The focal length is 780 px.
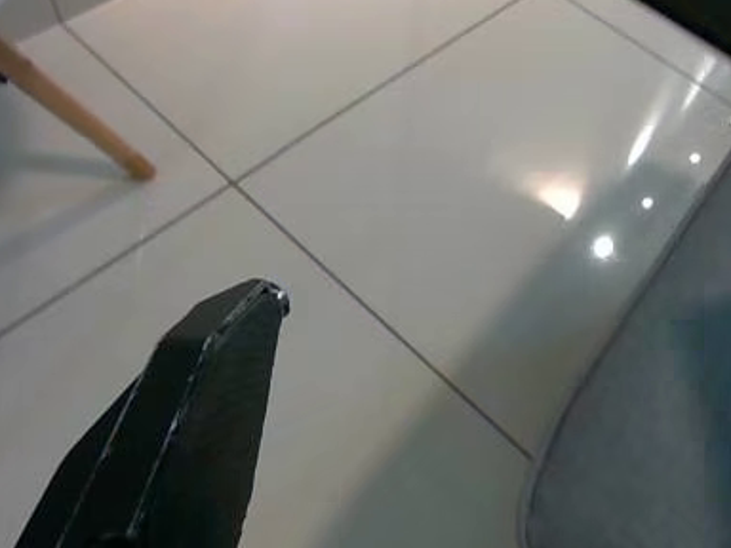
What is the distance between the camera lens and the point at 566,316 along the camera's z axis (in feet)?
2.67

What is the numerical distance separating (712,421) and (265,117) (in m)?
0.70

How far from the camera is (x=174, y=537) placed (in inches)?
3.07

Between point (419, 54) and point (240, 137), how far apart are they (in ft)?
0.85

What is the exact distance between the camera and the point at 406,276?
83.6cm

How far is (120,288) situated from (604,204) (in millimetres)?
531

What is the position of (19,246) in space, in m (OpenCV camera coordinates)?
(-0.353, -0.030, 0.856)

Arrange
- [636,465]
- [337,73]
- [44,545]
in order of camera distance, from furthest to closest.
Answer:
[337,73] > [636,465] > [44,545]

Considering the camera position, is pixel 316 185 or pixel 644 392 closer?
pixel 644 392

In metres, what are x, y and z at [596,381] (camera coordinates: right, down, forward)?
(0.114, 0.053, 0.379)

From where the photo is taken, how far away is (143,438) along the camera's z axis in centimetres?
7.7

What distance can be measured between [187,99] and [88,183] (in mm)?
152

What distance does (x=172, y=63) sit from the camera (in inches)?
38.50

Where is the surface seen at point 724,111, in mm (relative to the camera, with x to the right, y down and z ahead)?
(463, -210, 955)

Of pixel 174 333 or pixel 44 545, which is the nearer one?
pixel 44 545

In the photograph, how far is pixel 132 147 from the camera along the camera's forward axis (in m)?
0.92

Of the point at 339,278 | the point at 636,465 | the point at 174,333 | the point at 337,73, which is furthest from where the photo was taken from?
the point at 337,73

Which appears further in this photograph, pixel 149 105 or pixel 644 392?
pixel 149 105

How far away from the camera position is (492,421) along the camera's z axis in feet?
2.50

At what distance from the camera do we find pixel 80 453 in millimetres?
79

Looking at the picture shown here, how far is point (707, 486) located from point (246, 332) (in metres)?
0.30

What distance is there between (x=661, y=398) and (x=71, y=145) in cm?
75.4

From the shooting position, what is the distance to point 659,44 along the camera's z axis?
1.02m
